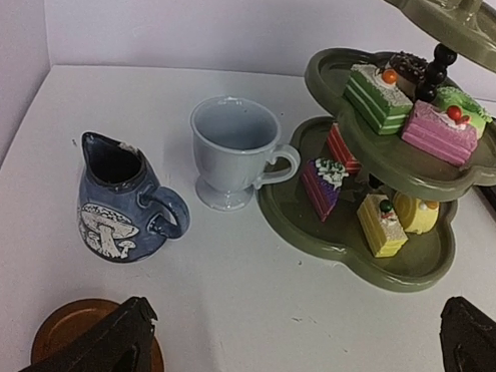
The small blue cup seen at <118, 197> appears at a camera distance of 24 cm.
Edge to edge, the white cup seen at <231, 151> spans 9 cm.
